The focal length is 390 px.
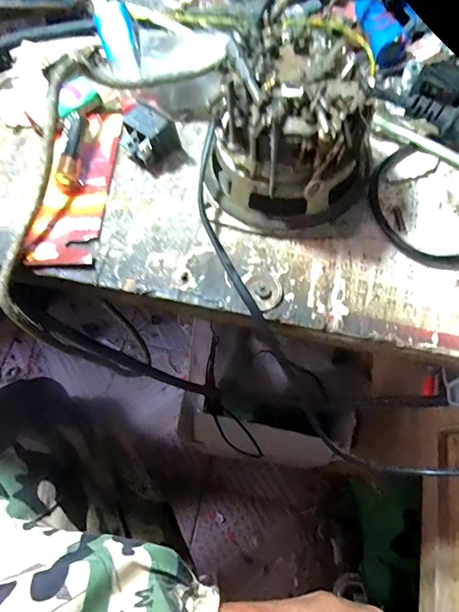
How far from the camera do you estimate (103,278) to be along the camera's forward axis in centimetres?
22.5

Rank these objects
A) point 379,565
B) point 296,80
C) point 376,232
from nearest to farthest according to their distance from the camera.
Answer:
point 296,80 < point 376,232 < point 379,565

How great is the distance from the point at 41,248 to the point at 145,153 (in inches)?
3.37

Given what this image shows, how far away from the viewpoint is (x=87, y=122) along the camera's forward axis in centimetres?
26.5

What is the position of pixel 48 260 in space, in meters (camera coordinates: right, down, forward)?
(-0.104, -0.026, 0.226)

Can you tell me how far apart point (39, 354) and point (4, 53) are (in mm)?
925

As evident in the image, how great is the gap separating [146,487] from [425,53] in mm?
605

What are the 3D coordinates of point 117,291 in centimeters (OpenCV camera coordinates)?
(-6.4, -0.8, 22.3)

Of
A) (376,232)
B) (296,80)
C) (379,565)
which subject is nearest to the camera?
(296,80)

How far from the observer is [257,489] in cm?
98.4

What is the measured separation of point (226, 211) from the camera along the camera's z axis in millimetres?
232

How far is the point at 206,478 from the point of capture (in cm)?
104.2

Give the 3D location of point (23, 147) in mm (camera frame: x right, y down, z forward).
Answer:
(-137, -106, 261)

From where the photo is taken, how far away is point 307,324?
208mm

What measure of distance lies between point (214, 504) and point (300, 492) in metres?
0.21

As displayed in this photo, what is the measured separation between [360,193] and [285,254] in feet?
0.20

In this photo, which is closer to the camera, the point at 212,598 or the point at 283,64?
the point at 283,64

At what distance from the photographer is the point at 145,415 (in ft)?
3.45

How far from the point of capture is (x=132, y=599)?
9.82 inches

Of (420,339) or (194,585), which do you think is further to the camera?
(194,585)

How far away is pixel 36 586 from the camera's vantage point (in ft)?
0.77

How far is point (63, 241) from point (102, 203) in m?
0.03

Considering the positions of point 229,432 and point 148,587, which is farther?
point 229,432
